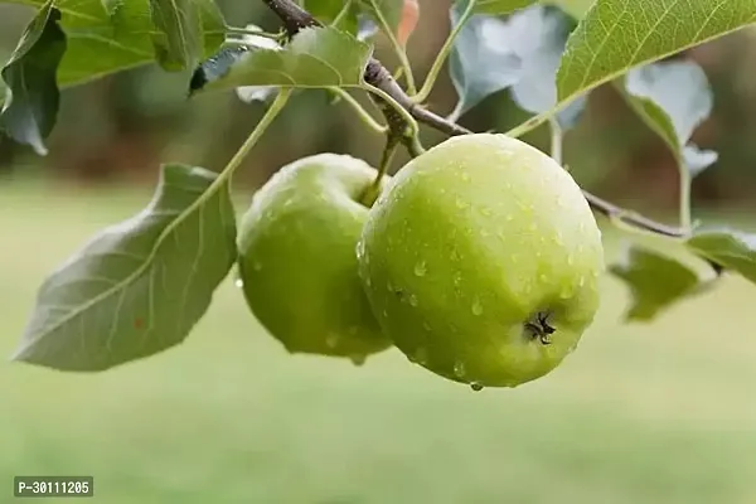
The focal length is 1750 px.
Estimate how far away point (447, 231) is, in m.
0.474
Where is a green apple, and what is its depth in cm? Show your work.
Location: (481, 262)
Opposite edges: (446, 141), (519, 383)
Size in pixels = sqrt((519 - 446)^2 + (383 - 141)^2) = 253 px
True size: about 6.9 cm
Depth = focal length * true size / size in pixels = 1750 * 6.9 / 253 = 47.7 cm
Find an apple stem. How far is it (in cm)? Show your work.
Location: (382, 171)
Opposite edges: (366, 206), (396, 136)
Size in pixels = sqrt((396 - 366)^2 + (206 - 136)^2) = 76 px
True size: about 2.4 cm
Depth = focal length * true size / size in pixels = 1750 * 2.4 / 76 = 55.3 cm
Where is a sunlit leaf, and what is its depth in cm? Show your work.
Location: (137, 279)
Opposite edges: (39, 364), (228, 195)
Size in pixels = sqrt((228 - 39)^2 + (364 - 195)^2) = 254 px
True size: about 8.4 cm
Depth = focal length * true size / size in pixels = 1750 * 8.4 / 254 = 57.9 cm
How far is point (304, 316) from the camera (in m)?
0.550
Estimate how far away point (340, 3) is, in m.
0.543
